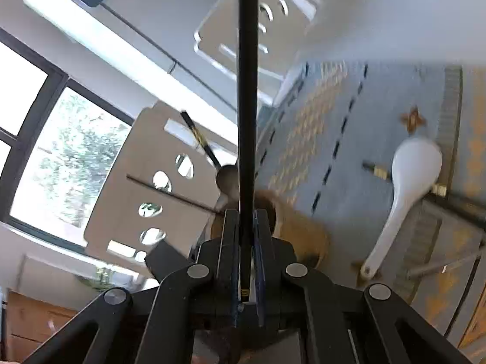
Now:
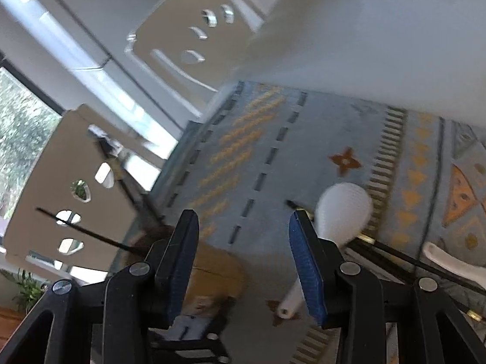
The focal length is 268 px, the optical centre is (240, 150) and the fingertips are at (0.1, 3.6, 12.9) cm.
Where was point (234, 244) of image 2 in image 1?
[316, 210]
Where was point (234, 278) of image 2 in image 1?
[319, 242]
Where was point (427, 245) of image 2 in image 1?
out of view
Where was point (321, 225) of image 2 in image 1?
[397, 182]
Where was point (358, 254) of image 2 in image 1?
[435, 205]
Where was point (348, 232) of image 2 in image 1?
[423, 186]
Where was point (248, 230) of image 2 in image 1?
[329, 196]
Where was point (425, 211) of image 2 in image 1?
out of view
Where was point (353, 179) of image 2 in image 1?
[421, 136]
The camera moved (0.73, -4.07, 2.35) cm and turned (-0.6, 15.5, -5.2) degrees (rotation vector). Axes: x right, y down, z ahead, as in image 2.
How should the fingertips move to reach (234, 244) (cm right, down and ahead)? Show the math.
In image 1: (316, 210)
Lens distortion: small
With the camera's turn undone = (316, 210) rotated by (0.6, -15.5, 5.2) degrees = (236, 208)
Parallax in y = 208 - 244 = -36 px
Pixels from centre = 208 - 150 = 58 px
Depth = (focal length × move down - pixels from centre × move ahead) / parallax = (268 × (-4.07) - 58 × 2.35) / (-36) = (-1090.76 - 136.3) / (-36) = -1227.06 / (-36) = 34.1 cm
Right of the camera ≈ -0.8 cm
Down from the camera ≈ 12.5 cm
From the fingertips = (right, down, depth) - fingertips = (-0.8, 12.5, 34.1) - (0.1, 3.6, 12.9) = (-0.9, 8.9, 21.2) cm
If I closed now, would that point be between the fingertips? no
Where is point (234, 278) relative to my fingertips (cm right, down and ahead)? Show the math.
In image 1: (319, 242)
Lens distortion: too large to triangulate
Depth ≈ 28.1 cm
Right of the camera ≈ -0.6 cm
Down from the camera ≈ 14.6 cm
From the fingertips = (right, down, depth) - fingertips = (-0.6, 14.6, 28.1) - (0.1, 3.6, 12.9) = (-0.7, 11.0, 15.2) cm
If I closed now, would that point be between the fingertips? no
